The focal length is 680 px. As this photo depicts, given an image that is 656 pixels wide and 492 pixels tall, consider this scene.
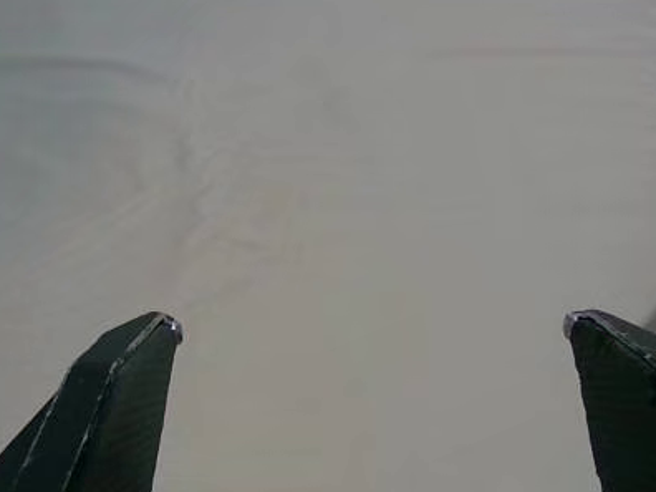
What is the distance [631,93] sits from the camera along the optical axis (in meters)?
0.559

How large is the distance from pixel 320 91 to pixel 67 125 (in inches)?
8.99

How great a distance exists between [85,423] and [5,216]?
0.521 meters

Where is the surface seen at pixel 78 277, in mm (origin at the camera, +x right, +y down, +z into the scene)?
(-182, 23, 488)

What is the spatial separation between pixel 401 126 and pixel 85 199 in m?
0.261

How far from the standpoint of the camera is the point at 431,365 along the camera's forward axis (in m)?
0.401

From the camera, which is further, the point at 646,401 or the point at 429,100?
the point at 429,100

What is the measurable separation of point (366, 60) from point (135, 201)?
249mm

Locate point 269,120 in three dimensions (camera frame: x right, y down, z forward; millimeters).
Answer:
(-50, -106, 571)

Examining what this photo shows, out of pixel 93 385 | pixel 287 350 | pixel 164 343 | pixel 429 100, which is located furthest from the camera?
pixel 429 100

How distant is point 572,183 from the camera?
49.2 cm

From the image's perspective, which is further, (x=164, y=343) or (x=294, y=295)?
(x=294, y=295)

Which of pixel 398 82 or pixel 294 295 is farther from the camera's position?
pixel 398 82

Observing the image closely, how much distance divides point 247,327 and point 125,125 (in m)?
0.252

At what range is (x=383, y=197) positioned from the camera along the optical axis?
497 mm

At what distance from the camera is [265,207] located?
503 mm

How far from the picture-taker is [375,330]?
16.60 inches

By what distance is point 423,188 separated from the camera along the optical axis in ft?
1.646

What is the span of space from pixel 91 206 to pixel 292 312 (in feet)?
0.658

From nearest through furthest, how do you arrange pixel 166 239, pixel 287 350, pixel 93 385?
pixel 93 385 < pixel 287 350 < pixel 166 239

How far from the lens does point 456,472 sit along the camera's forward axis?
0.357 meters

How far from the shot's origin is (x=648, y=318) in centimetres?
41.0

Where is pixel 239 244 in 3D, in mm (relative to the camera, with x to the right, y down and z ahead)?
(-64, -1, 484)
